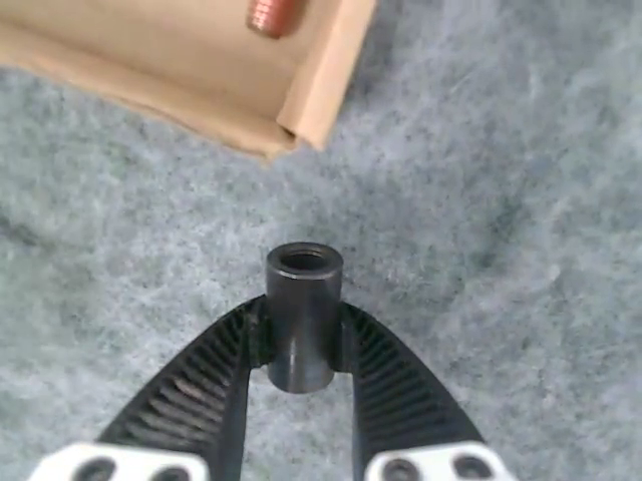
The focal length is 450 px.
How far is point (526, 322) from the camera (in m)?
0.130
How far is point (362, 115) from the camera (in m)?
0.118
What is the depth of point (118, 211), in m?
0.120
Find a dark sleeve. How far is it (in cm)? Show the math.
Position in the image: (302, 291)
Endpoints: (303, 241), (305, 392)
Apparent size = √((305 - 303)² + (392 - 241)²) = 151 px
Real size ≈ 3.8 cm
Depth = focal length · real size / apparent size = 450 · 3.8 / 151 = 11.3 cm
